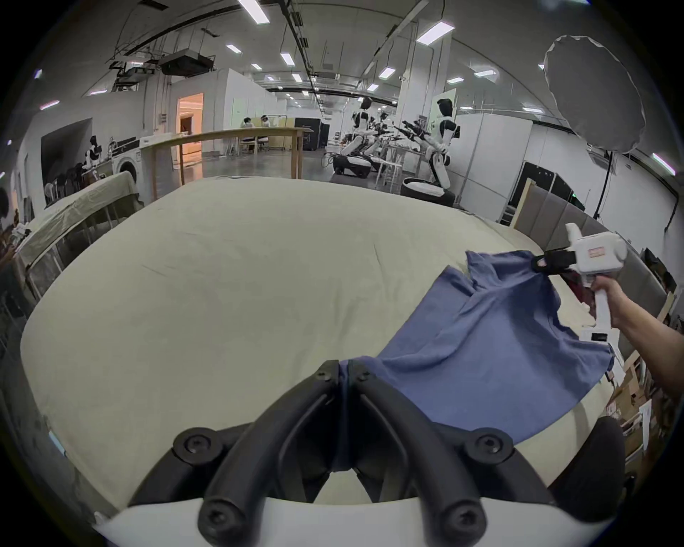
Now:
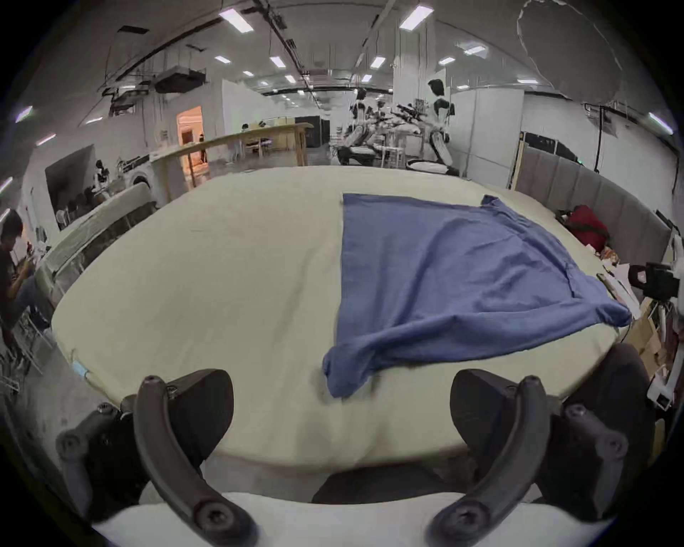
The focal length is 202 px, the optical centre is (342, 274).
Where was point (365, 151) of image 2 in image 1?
[361, 162]
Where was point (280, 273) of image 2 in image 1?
[259, 384]
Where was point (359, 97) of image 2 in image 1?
[364, 106]
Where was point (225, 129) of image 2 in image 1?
[224, 120]
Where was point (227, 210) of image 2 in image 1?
[200, 239]
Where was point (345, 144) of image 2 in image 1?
[342, 152]
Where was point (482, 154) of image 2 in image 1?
[479, 180]
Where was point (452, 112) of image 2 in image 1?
[457, 135]
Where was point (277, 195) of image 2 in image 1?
[261, 224]
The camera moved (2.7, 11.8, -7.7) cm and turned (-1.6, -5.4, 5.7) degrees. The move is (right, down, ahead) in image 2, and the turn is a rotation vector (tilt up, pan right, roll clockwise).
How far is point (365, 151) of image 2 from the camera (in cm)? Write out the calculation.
In image 1: (361, 162)
Lens distortion: too large to triangulate
Estimated depth ≈ 322.1 cm
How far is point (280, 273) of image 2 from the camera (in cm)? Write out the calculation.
In image 1: (259, 384)
Lens distortion: too large to triangulate
Estimated depth ≈ 26.6 cm
